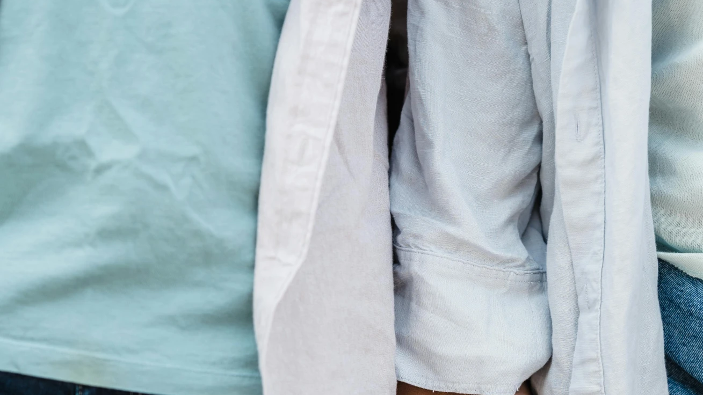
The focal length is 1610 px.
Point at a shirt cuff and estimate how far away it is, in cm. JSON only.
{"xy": [468, 324], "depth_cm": 112.3}
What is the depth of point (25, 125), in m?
1.016
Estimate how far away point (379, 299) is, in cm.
110.6
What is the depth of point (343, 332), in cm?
108.0
